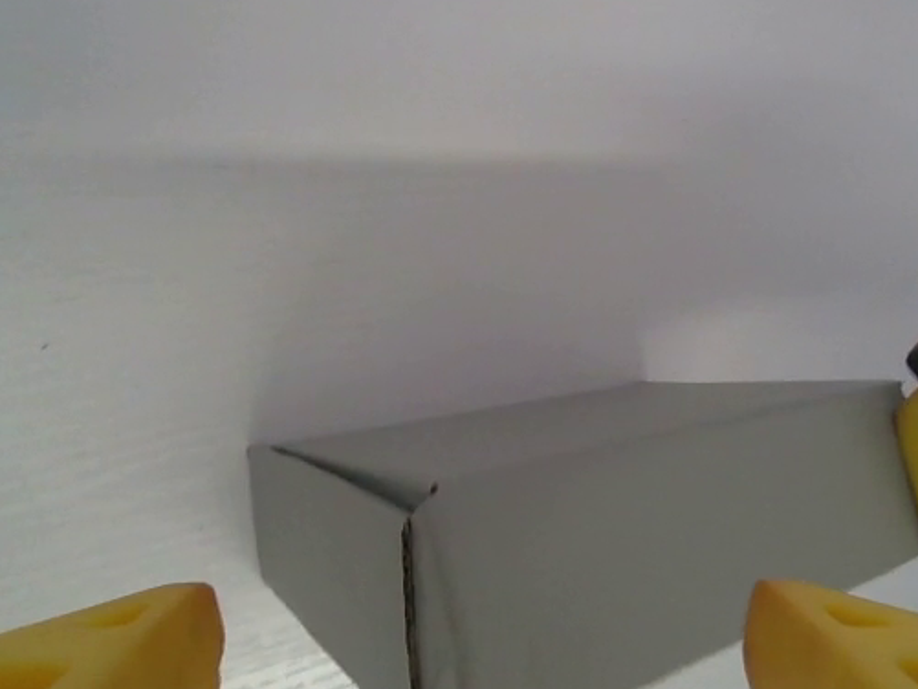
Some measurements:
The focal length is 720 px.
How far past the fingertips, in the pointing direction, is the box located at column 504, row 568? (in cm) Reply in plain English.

Looks like 1.7 cm.

